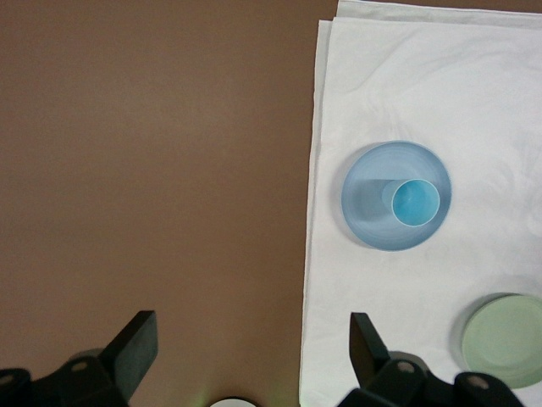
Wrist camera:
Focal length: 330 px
**I want to know how far the spot at (1, 264) is from the camera. No need to be exact. Say it as you would aloud.**
Sixty-three centimetres

**The spot at (367, 81) — depth? No need to be exact. Say it as you would aloud.**
Fifty-seven centimetres

**So which is further, the spot at (136, 335) or the spot at (269, 312)?**
The spot at (269, 312)

**what depth is the spot at (10, 155) at
No need to be exact. Say it as you would aloud.**
Sixty centimetres

**How far away from the viewer does the spot at (477, 175) sit? No need to be exact. Say it as you would aloud.**
Fifty-nine centimetres

**I'd like to know the distance between the spot at (1, 264) and the spot at (136, 335). No need to be exact. Say it as you would aloud.**
Seventy centimetres

**What's the depth of the spot at (316, 218) in this frame? No need to be exact. Say it as you would aloud.**
Sixty-one centimetres

